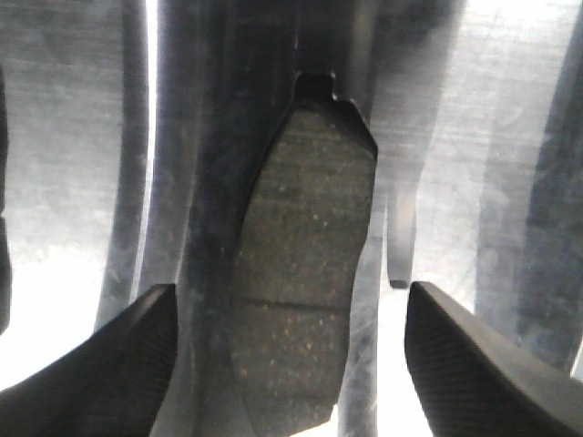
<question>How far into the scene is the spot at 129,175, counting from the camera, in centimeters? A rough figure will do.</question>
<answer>14 cm.</answer>
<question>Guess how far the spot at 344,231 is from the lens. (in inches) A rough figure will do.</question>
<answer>5 in.</answer>
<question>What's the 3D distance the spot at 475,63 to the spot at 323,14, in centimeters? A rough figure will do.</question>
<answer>4 cm.</answer>
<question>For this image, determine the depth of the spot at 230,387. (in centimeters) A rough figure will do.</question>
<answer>16 cm.</answer>
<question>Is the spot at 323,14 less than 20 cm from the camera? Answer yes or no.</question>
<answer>Yes.</answer>
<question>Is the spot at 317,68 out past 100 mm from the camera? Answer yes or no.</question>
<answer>Yes.</answer>
